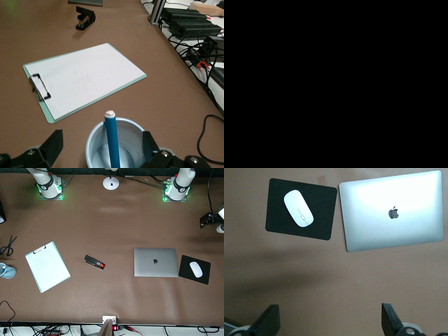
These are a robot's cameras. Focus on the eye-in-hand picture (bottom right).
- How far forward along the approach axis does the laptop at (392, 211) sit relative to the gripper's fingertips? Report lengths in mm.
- I'd say 371 millimetres.
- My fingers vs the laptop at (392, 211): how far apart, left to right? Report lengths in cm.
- Just about 16.0 centimetres right.
